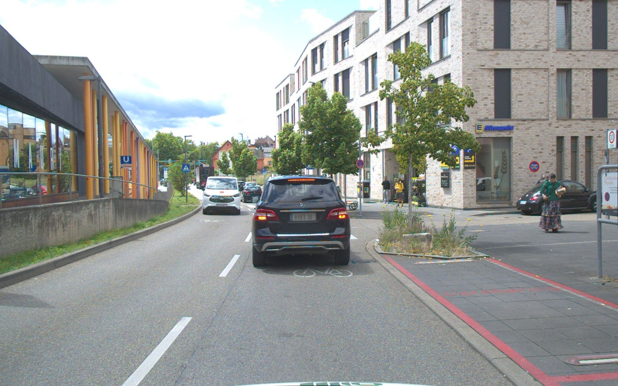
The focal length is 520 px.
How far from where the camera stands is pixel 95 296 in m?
7.24

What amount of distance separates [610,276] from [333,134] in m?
20.1

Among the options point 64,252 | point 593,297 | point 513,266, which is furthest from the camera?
point 64,252

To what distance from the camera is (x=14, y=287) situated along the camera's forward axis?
7.84 metres

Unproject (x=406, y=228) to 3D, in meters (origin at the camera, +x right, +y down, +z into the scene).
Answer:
(2.18, 0.89, 12.34)

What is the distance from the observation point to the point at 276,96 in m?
77.7

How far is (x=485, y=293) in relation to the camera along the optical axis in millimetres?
7091

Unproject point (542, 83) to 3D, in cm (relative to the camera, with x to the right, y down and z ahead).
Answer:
(1185, -526, 2702)

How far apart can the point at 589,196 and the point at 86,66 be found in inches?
902

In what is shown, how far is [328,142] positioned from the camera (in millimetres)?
26847

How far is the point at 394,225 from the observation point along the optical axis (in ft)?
49.3

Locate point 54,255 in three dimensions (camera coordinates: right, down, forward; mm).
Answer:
(-5157, 1239, 10340)

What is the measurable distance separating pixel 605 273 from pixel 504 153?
20360mm

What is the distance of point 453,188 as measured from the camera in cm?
2785

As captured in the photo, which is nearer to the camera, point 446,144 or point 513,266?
point 513,266

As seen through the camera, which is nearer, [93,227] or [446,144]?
[446,144]

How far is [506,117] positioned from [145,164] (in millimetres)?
47433

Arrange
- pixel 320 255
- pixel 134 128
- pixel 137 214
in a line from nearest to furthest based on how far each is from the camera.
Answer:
pixel 320 255, pixel 137 214, pixel 134 128

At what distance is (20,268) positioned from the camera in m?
8.49

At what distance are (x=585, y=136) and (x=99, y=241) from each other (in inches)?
972

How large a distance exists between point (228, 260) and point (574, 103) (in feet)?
75.6

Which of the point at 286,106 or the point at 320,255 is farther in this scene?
the point at 286,106

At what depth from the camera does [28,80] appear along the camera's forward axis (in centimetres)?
1546
